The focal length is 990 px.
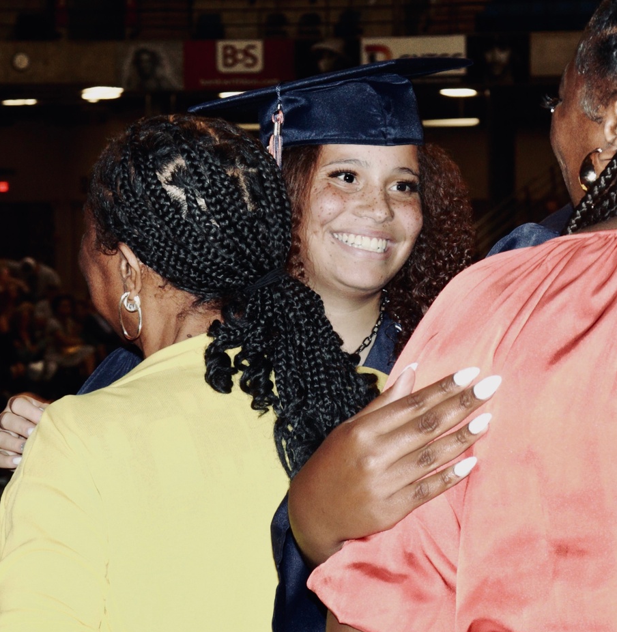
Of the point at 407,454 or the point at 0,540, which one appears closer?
the point at 407,454

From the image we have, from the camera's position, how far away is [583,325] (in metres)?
0.91

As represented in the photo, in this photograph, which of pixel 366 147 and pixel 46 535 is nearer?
pixel 46 535

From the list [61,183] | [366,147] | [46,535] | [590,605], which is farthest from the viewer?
[61,183]

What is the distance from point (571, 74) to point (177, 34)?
1243 centimetres

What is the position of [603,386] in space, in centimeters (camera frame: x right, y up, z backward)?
(26, -6, -89)

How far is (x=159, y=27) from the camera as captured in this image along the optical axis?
12.9 m

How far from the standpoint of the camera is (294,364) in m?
1.25

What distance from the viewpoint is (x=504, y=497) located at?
3.00ft

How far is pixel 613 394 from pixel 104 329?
5.64 m

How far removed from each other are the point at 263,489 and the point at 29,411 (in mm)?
646

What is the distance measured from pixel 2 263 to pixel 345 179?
6599 millimetres

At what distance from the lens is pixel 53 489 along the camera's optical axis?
1.07 m

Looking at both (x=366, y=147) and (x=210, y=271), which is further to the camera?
(x=366, y=147)

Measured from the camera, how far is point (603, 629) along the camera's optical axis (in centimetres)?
88

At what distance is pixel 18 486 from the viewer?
1.08 metres

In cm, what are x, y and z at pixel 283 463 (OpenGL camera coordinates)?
(-3, -18, -119)

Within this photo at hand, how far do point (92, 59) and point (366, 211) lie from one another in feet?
34.3

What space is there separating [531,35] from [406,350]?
11.3 metres

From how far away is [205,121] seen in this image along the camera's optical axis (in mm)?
1303

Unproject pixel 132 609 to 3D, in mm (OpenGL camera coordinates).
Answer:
(-195, -325, -1095)

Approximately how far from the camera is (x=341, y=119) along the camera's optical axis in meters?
2.04

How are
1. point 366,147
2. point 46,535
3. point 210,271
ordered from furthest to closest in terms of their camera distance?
point 366,147
point 210,271
point 46,535
